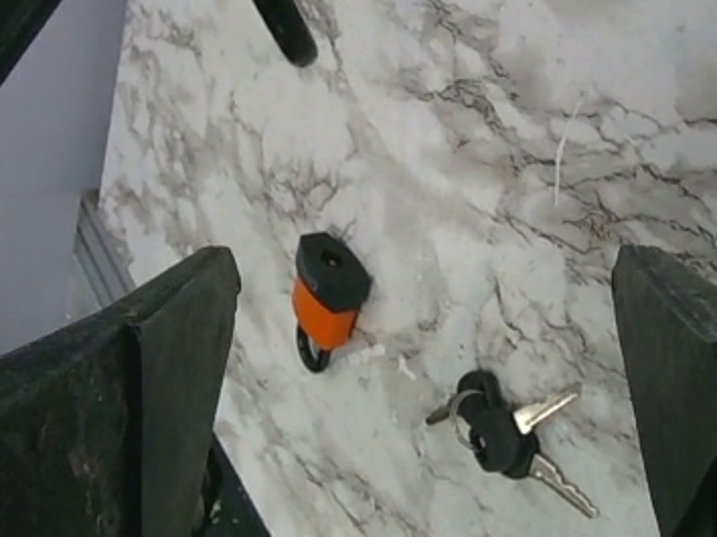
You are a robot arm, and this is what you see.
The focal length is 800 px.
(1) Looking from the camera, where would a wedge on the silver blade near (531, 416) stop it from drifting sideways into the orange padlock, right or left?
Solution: left
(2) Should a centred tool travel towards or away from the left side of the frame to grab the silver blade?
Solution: away from
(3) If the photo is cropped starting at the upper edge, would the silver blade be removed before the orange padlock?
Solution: no
